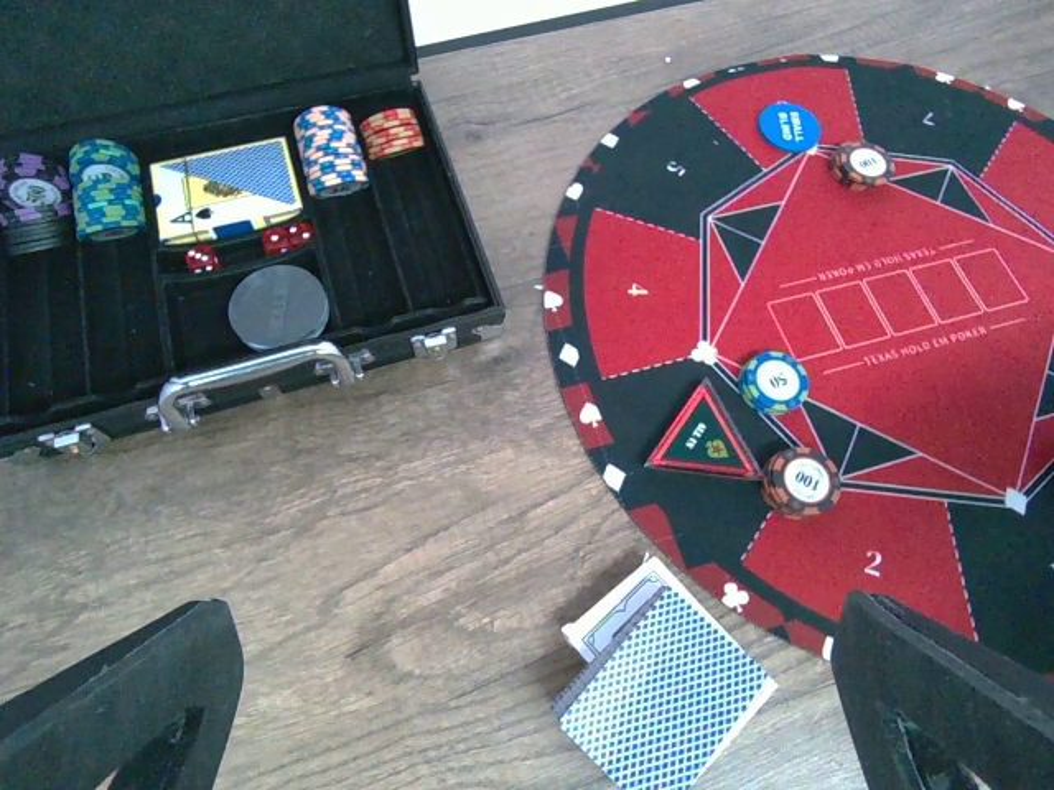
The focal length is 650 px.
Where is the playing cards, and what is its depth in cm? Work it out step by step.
Position in the image: (667, 690)
Endpoints: (583, 750), (717, 621)
Size in the image = sqrt((717 - 583)^2 + (750 - 621)^2) = 186 px
Actual size: about 8.9 cm
Depth = focal length * actual size / size in the image = 650 * 8.9 / 186 = 31.1 cm
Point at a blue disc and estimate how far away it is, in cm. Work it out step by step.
Position in the image: (789, 124)
Endpoints: (760, 127), (819, 127)
Size in the image = 819 - 760 = 59 px
Actual size: about 4.8 cm
Depth = focal length * actual size / size in the image = 650 * 4.8 / 59 = 52.9 cm
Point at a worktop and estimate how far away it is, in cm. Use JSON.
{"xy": [412, 543], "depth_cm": 36.5}
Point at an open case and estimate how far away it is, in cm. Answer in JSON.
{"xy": [99, 412], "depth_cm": 35.2}
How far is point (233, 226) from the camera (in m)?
0.417
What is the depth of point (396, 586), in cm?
35.6
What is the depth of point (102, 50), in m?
0.396
